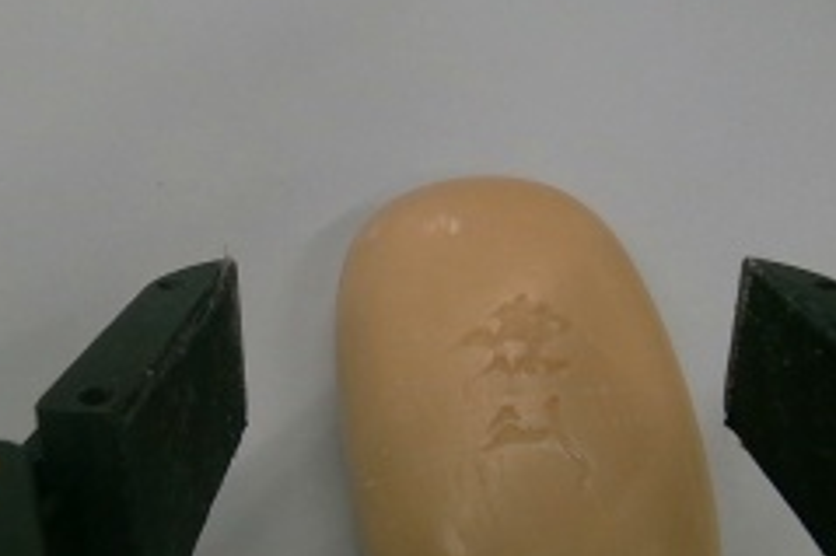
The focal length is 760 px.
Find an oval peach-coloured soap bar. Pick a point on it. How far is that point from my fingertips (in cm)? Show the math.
Where the fingertips would meet: pixel (470, 316), depth ≈ 11.4 cm
Oval peach-coloured soap bar: pixel (529, 424), depth ≈ 11.4 cm
Ahead = object depth - fingertip depth = 11.4 - 11.4 = 0.0 cm
Right of the fingertips ≈ 0.9 cm
Down from the fingertips ≈ 1.6 cm
Distance = √(ahead² + right² + down²) = √(0.0² + 0.9² + 1.6²) = 1.8 cm
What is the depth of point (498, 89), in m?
0.18
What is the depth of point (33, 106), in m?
0.17
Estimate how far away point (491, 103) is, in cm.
17.5
